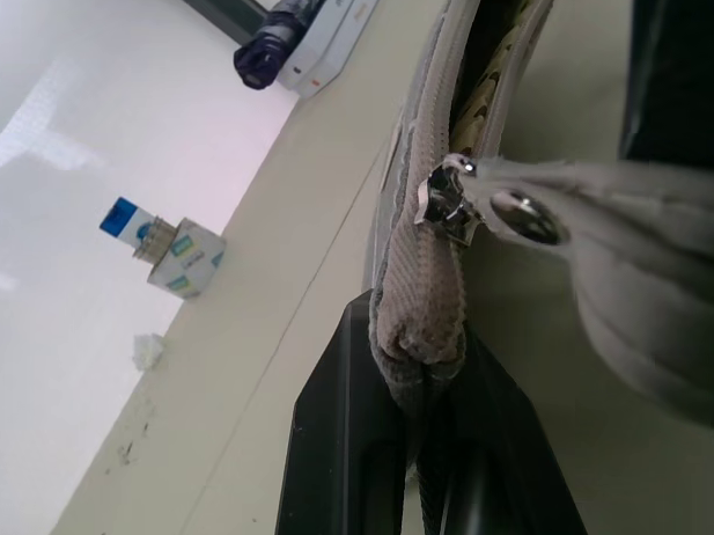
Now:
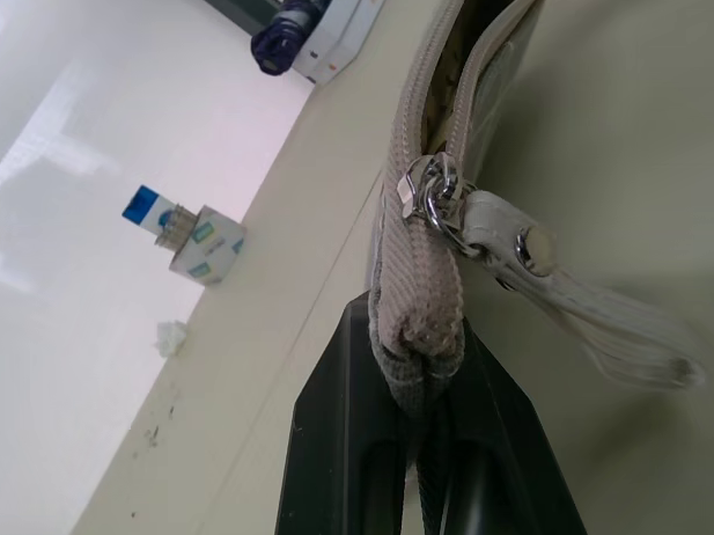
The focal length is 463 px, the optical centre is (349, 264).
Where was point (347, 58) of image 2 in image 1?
[330, 74]
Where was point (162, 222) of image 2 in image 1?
[140, 235]
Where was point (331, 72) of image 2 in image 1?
[314, 87]
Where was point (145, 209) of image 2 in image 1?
[123, 221]
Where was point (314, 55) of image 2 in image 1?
[297, 70]
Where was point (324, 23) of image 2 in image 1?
[307, 40]
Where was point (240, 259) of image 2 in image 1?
[219, 273]
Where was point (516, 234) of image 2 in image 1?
moved
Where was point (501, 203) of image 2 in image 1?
moved
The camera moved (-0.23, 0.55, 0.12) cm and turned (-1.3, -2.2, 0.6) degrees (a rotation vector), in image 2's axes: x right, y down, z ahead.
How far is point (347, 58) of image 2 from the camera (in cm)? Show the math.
Same point in image 1: (330, 74)
Lens distortion: small
With the camera's turn undone = (330, 74) rotated by (1.3, 2.2, -0.6) degrees = (346, 62)
Shift in y = 62 - 58 = 4 px, too small to triangulate
Depth by eye: about 54.4 cm
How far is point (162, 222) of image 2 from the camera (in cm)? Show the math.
Same point in image 1: (140, 235)
Lens distortion: small
With the camera's turn undone = (140, 235) rotated by (1.3, 2.2, -0.6) degrees = (160, 227)
Shift in y = 227 - 222 = 5 px, too small to triangulate
Depth by eye: about 53.8 cm
